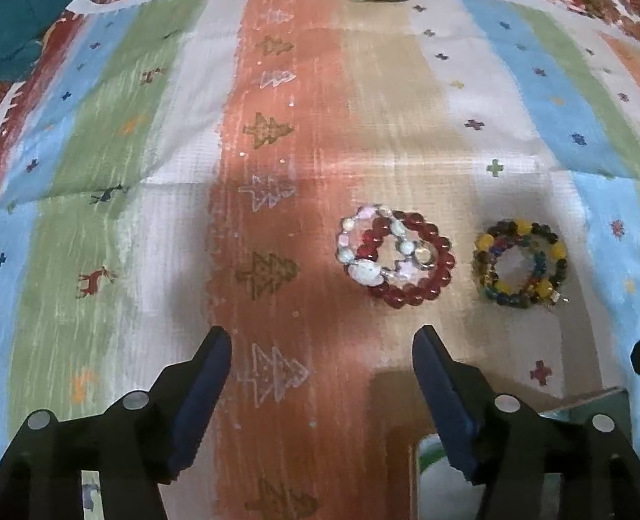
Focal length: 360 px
<question>Identify the one closer to the camera: the surface at (450, 246) or the surface at (91, 27).
[A] the surface at (91, 27) [B] the surface at (450, 246)</question>
<answer>[B]</answer>
<question>Estimate the camera's range to the surface at (36, 297).
[A] 14.3 in [B] 9.1 in</question>
<answer>[B]</answer>
<question>What's the z-distance of the surface at (112, 187) from the camera?
[A] 10.7 in [B] 1.7 in [C] 5.8 in [D] 3.1 in</question>
<answer>[A]</answer>
<question>Give me the range from the camera to the surface at (26, 336).
[A] 8.5 in [B] 12.8 in</question>
<answer>[A]</answer>
